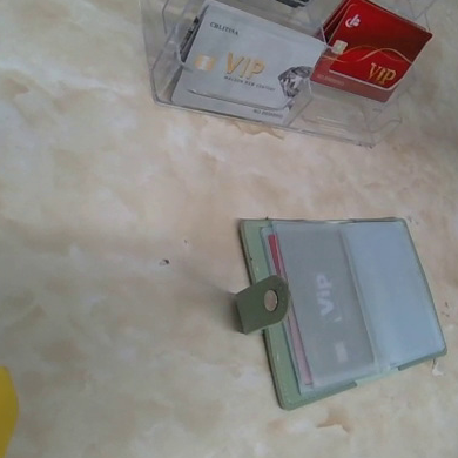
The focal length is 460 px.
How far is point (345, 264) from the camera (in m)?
0.295
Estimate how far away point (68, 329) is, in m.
0.192
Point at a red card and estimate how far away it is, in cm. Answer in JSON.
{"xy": [375, 45], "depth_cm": 31.7}
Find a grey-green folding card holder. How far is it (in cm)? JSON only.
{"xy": [370, 256], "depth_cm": 31.1}
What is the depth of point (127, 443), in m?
0.189
